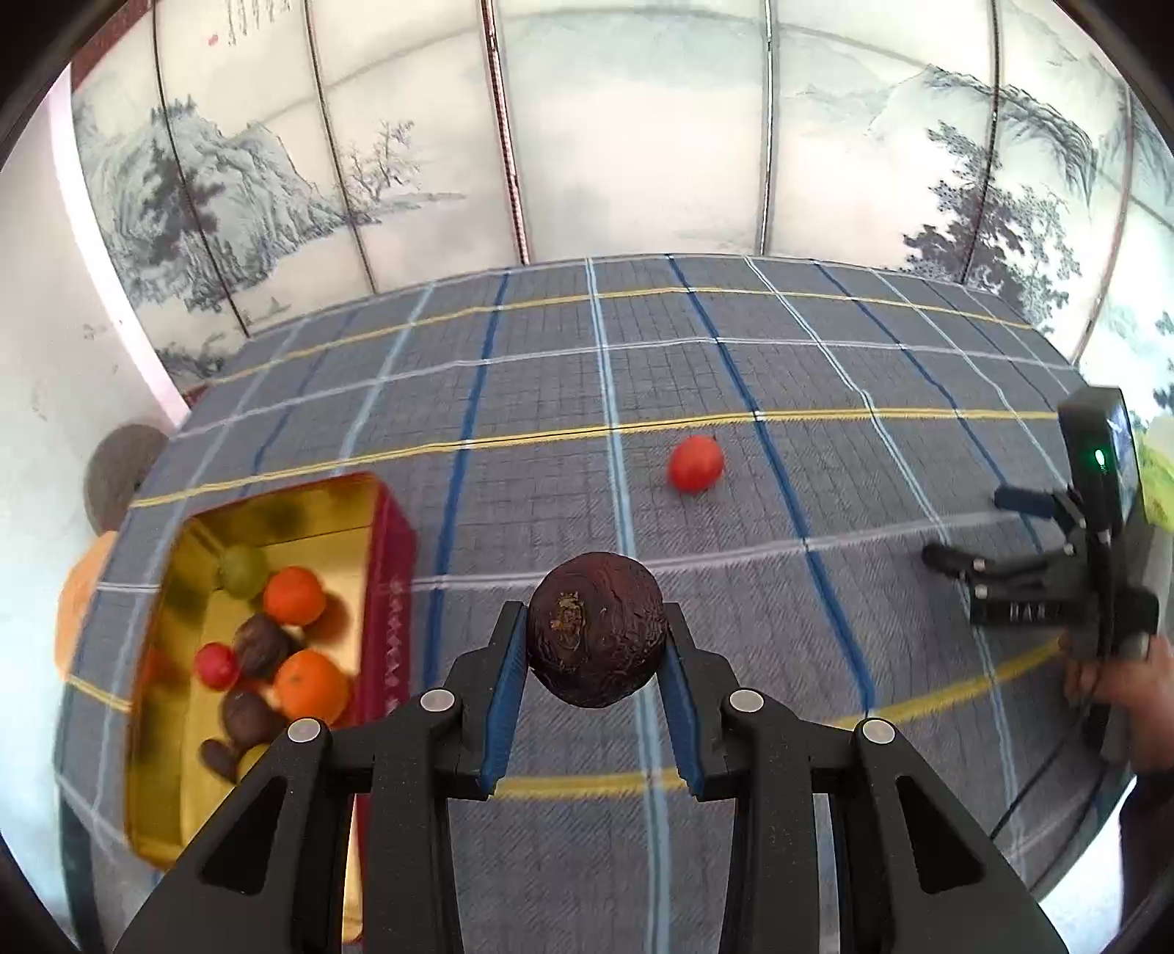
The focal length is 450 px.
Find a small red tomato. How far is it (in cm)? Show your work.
Position in the image: (694, 461)
Edges: (695, 434), (695, 494)
Apparent span = 494 - 434 = 60 px
Actual span: about 3.5 cm
Distance from the camera = focal length * actual span / apparent span = 450 * 3.5 / 60 = 26.2 cm
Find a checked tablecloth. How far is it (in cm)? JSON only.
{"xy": [844, 514], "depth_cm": 24.5}
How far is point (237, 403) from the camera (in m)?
0.40
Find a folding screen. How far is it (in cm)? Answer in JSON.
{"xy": [624, 147], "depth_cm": 63.8}
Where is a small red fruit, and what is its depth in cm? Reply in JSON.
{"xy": [217, 665], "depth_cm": 17.9}
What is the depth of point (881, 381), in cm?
32.8
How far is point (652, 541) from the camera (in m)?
0.25
